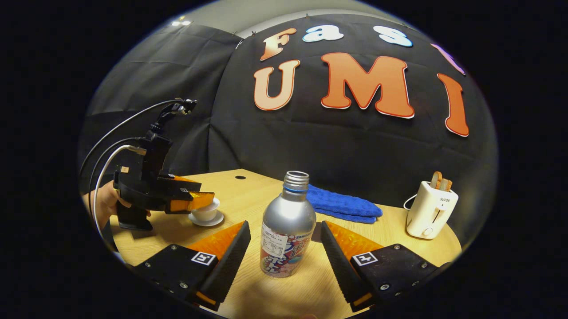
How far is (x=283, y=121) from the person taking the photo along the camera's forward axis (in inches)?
22.35

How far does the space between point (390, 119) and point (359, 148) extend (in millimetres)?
164

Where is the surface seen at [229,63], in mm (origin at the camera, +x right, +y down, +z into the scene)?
(-376, -768, 681)

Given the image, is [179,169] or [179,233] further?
[179,169]

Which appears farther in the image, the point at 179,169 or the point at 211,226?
the point at 179,169

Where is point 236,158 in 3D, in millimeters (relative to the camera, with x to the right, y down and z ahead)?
(-266, -29, 752)

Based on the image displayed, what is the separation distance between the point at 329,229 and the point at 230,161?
2.459 feet

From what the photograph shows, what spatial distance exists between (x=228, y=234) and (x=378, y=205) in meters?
0.553

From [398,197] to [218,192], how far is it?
672 mm

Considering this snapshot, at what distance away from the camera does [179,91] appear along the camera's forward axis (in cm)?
60.9

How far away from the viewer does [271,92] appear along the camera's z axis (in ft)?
1.864

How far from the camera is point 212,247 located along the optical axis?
0.283 feet

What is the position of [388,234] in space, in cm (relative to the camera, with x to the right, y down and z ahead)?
(28.5, 22.3, 26.2)

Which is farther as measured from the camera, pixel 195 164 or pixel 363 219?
pixel 195 164

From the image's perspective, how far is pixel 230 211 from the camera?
1.099ft

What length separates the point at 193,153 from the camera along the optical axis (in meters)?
0.801

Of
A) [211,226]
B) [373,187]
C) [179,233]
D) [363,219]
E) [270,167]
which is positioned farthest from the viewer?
[270,167]

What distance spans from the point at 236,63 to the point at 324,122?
74.5 cm

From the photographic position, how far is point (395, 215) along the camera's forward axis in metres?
0.369

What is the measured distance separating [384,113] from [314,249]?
47.6 cm

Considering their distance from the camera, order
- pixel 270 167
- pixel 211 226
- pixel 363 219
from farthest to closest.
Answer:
pixel 270 167
pixel 363 219
pixel 211 226

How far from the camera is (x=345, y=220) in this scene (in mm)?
360

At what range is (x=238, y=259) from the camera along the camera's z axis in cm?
9.2
